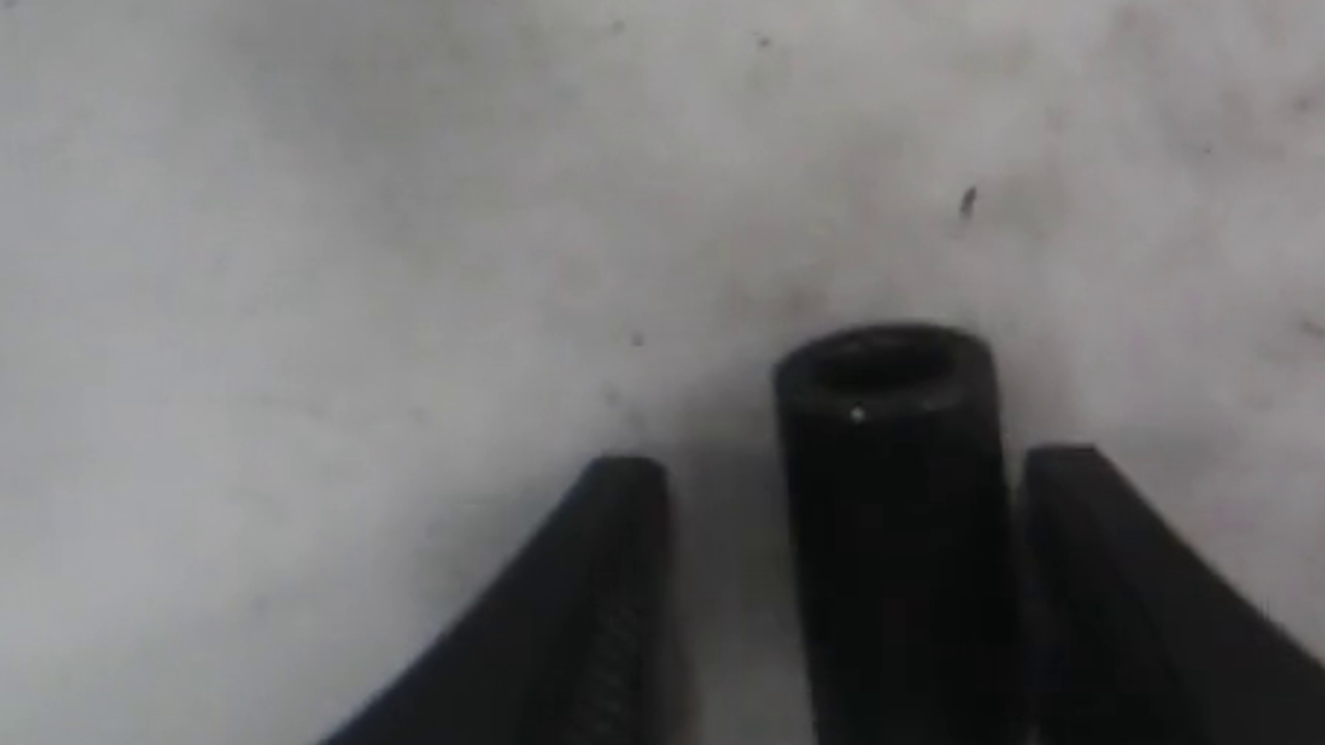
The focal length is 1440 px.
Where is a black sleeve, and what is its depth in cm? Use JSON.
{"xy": [898, 561], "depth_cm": 10.9}
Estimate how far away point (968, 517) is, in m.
0.11
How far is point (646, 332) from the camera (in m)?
0.12
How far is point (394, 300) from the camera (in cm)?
11.5
